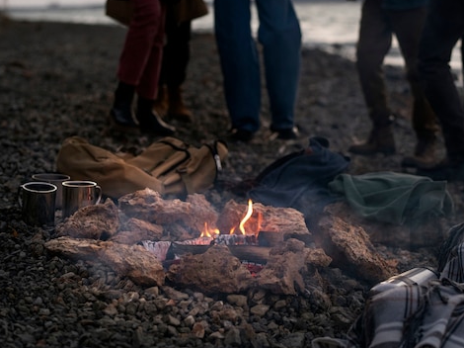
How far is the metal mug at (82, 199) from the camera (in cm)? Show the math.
Edges: (61, 199), (100, 199)
Actual size ≈ 18.6 cm
Apparent size = 100 − 61 = 39 px
Focal length ≈ 680 px
Distance from the camera = focal length × actual size ÷ apparent size = 680 × 18.6 ÷ 39 = 324.3 cm
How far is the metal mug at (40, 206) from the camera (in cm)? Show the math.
Edges: (37, 181), (37, 225)
Actual size ≈ 20.7 cm
Apparent size = 225 − 181 = 44 px
Distance from the camera = focal length × actual size ÷ apparent size = 680 × 20.7 ÷ 44 = 319.9 cm
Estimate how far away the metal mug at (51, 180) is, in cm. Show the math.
Edges: (30, 178), (70, 178)
Actual size ≈ 20.3 cm
Apparent size = 70 − 30 = 40 px
Distance from the camera = focal length × actual size ÷ apparent size = 680 × 20.3 ÷ 40 = 345.1 cm
